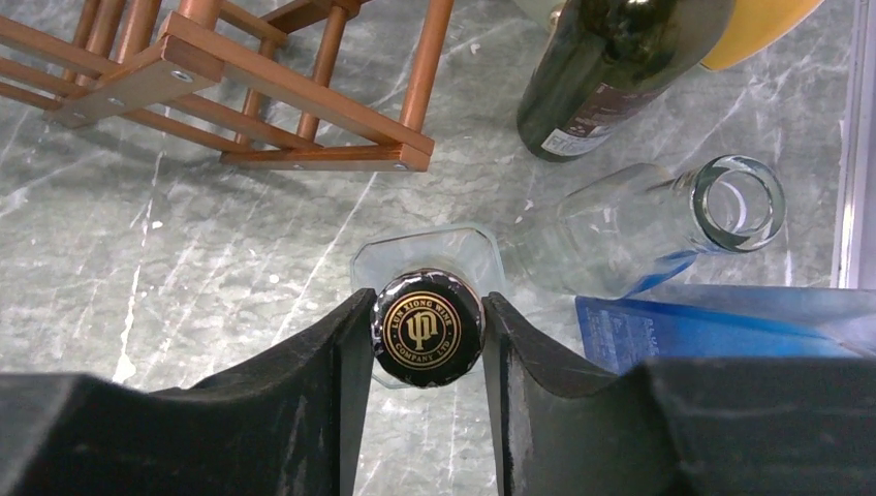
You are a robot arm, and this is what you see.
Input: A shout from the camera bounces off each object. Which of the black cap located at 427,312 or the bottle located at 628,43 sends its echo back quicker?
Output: the black cap
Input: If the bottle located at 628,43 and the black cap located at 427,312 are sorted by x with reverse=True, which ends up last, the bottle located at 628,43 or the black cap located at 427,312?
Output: the black cap
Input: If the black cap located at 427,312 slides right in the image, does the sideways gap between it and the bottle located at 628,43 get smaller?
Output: yes
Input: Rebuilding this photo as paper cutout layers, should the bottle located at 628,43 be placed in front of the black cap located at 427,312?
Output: no
